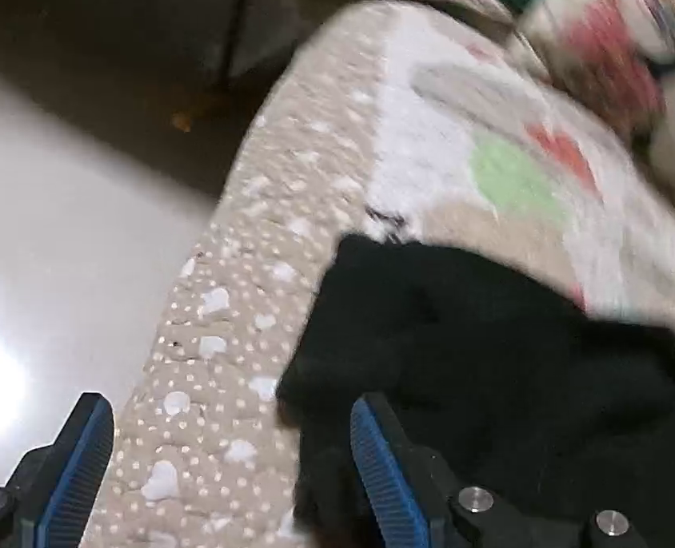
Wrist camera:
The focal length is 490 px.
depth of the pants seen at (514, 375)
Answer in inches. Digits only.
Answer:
7.8
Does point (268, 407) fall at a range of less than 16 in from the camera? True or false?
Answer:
True
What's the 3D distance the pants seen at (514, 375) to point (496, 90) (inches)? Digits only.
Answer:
11.7
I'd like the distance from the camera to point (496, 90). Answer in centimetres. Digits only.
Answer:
40.4
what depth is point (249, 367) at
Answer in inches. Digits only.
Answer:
8.3
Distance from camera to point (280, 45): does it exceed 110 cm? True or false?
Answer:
False
